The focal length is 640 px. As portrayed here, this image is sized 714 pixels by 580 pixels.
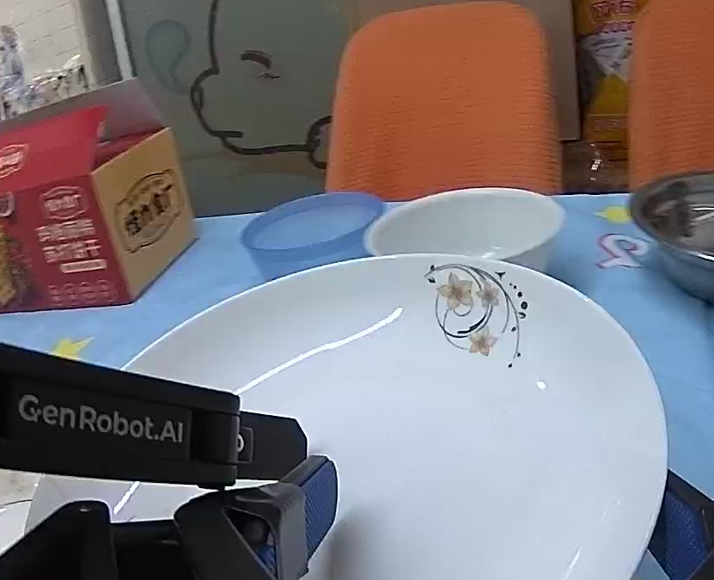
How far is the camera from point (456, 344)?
0.609ft

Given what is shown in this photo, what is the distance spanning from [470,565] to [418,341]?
7.8 centimetres

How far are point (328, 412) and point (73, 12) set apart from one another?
6.205 feet

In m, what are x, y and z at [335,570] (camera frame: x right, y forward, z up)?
(-0.007, 0.142, -0.066)

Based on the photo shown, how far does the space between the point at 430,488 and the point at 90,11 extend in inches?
74.17

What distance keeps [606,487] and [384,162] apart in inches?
34.03

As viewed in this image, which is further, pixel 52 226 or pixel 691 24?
pixel 691 24

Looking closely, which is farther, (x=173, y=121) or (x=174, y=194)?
(x=173, y=121)

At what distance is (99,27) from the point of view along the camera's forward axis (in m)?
1.64

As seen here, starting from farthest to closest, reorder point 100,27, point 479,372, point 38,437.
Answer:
point 100,27, point 479,372, point 38,437

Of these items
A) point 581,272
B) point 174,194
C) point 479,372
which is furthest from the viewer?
point 174,194

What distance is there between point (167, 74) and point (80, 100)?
48.73 inches

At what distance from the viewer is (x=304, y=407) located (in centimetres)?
19.1

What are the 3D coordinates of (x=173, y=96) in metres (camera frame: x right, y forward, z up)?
(-0.516, 1.655, 0.521)

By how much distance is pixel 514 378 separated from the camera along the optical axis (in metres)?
0.17

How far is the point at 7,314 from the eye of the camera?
522mm

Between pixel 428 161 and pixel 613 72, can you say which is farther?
pixel 613 72

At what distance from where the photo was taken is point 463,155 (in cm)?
89.3

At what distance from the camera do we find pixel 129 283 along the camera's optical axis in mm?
475

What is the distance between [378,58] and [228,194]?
0.90 metres

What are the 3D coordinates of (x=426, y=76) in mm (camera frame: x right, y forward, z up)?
(93, 900, 313)

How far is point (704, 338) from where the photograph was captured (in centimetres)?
28.7

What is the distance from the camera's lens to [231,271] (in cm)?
48.3
